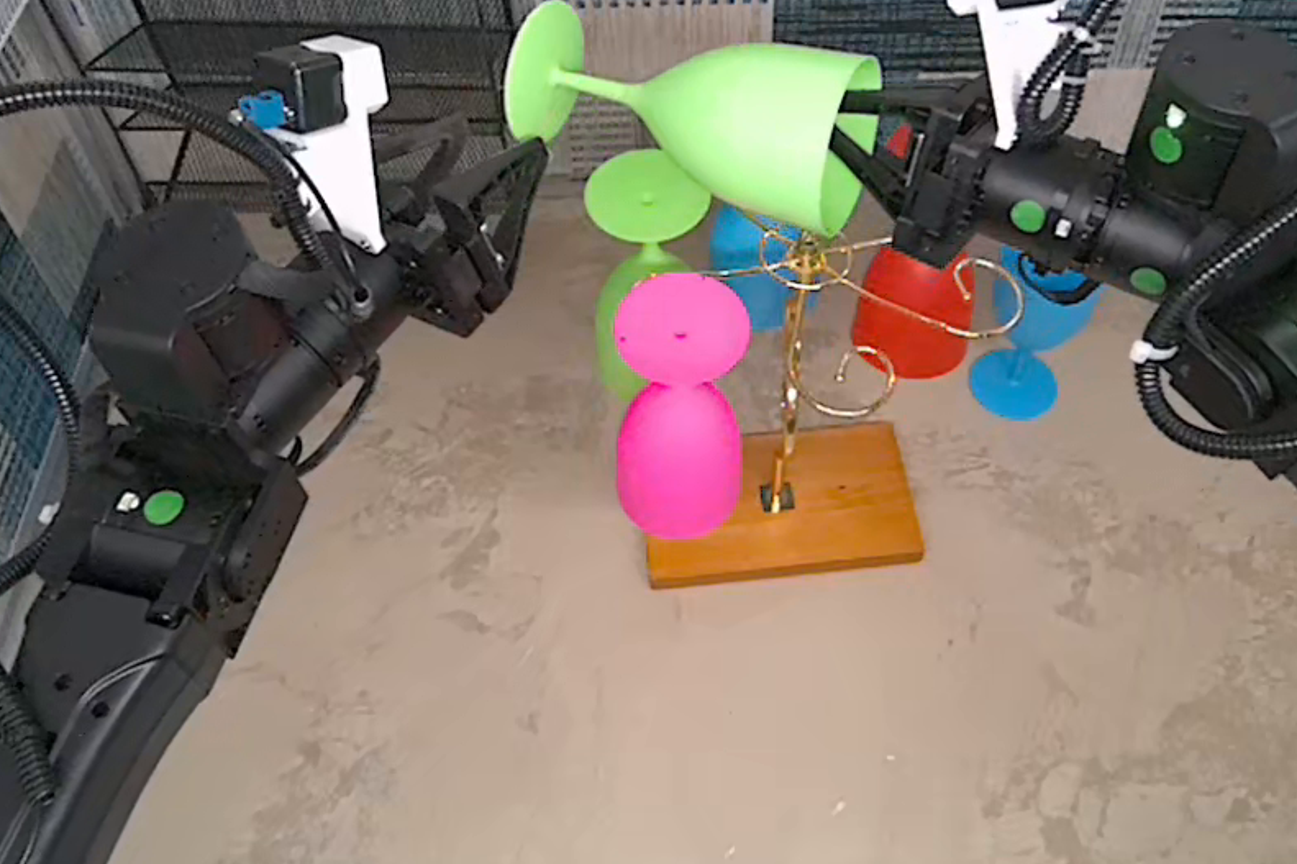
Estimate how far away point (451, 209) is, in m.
0.56
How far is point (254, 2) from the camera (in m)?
1.10
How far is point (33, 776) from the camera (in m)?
0.43
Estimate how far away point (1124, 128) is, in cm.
123.5
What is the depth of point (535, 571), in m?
0.97
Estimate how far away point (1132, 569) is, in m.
0.96
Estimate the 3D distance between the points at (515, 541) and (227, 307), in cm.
54.5
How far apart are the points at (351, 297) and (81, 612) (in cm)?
16.9
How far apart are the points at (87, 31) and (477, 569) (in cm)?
59.8
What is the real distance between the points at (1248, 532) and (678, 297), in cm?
56.2
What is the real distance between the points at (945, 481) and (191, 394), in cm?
68.4
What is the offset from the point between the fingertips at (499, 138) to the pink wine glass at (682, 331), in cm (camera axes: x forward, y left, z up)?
4.3, -9.5, -10.1
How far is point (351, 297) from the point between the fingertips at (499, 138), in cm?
12.7
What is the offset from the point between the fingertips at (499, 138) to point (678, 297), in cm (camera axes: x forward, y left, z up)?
6.2, -9.2, -8.2
